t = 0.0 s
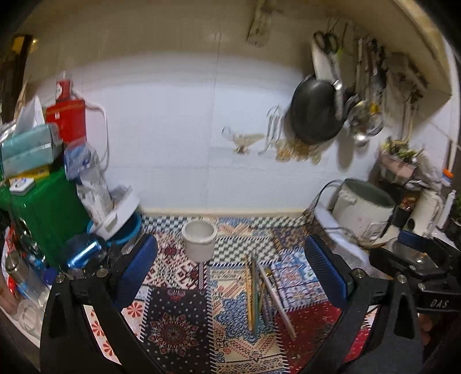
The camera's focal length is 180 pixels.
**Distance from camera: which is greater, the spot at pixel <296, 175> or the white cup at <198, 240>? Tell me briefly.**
The spot at pixel <296, 175> is further away.

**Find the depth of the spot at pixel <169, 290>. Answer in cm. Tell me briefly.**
Somewhere near 35.2 cm.

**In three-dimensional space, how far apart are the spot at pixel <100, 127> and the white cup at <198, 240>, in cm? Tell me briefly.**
Roughly 45.5 cm.

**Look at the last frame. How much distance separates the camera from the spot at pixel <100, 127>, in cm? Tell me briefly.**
42.0 cm from the camera.

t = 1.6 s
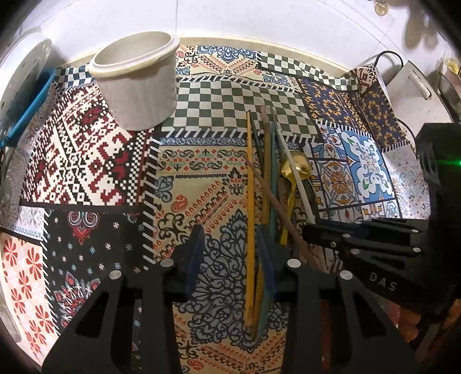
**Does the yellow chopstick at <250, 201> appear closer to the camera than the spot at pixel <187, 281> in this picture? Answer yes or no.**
No

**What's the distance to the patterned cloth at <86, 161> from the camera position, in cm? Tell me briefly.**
Close to 15.1 cm.

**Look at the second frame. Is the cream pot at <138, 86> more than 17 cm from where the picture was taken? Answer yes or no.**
No

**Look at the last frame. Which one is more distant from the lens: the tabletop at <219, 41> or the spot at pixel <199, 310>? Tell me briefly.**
The farther one is the tabletop at <219, 41>.

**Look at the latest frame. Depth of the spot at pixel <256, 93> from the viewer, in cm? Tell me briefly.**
Maybe 23.1 cm.

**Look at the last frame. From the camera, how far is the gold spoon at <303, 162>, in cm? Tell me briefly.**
18.1 cm, roughly.

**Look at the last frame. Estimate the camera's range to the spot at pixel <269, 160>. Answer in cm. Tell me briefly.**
About 18.3 cm from the camera.

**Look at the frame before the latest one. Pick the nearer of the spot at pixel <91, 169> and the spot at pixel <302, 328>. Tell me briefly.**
Looks like the spot at pixel <302, 328>.

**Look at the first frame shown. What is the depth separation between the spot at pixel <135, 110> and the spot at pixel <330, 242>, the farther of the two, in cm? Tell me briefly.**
Roughly 8.3 cm farther from the camera.

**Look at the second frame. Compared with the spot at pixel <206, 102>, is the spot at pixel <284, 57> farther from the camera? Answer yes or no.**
Yes

